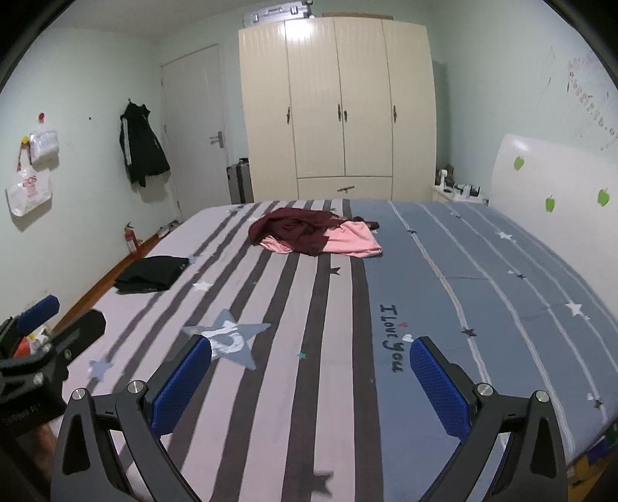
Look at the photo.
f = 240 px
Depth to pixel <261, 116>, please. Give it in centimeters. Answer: Around 159.8 cm.
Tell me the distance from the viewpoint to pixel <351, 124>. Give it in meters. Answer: Roughly 1.594 m from the viewpoint.
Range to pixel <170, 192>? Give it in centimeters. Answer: Roughly 252.0 cm from the viewpoint.
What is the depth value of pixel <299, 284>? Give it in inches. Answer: Around 25.7 in.
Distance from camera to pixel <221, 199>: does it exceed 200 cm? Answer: Yes.
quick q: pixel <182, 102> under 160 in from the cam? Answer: Yes.
